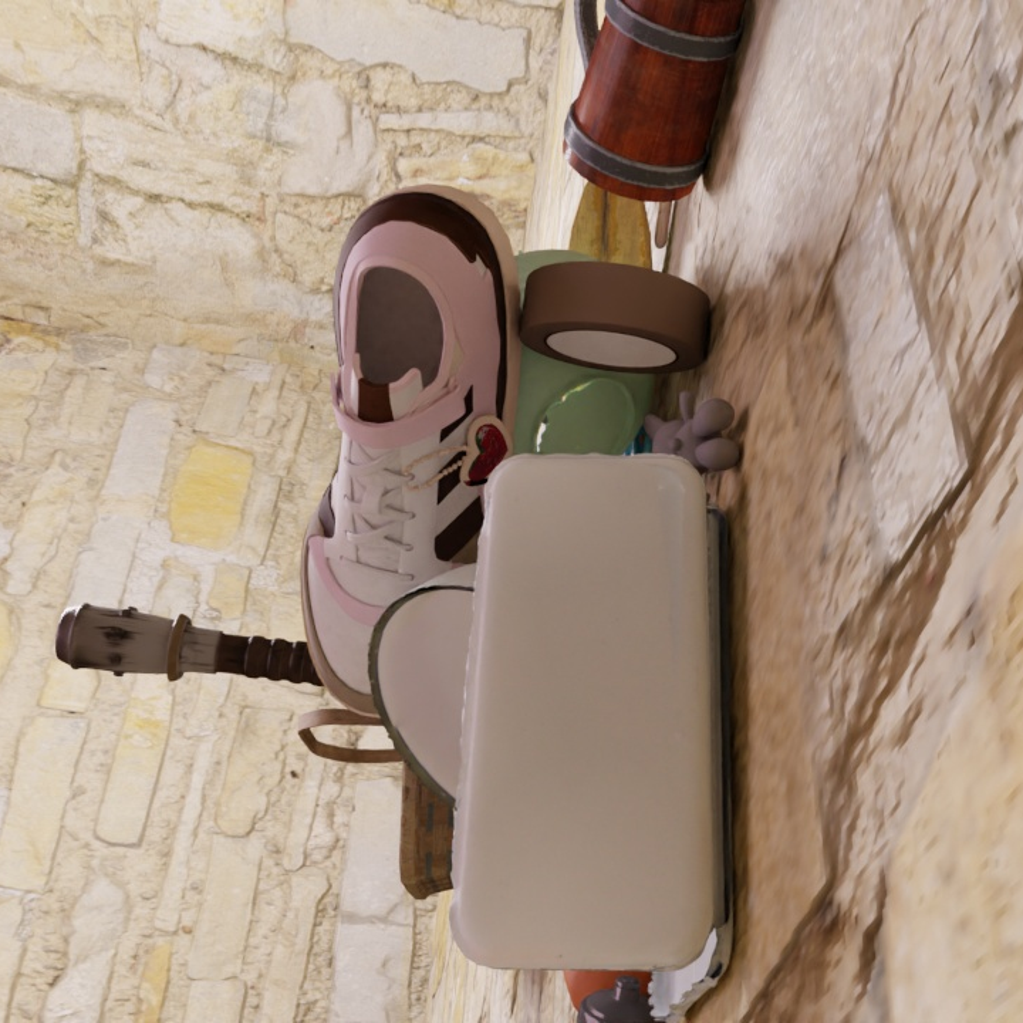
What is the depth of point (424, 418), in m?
0.601
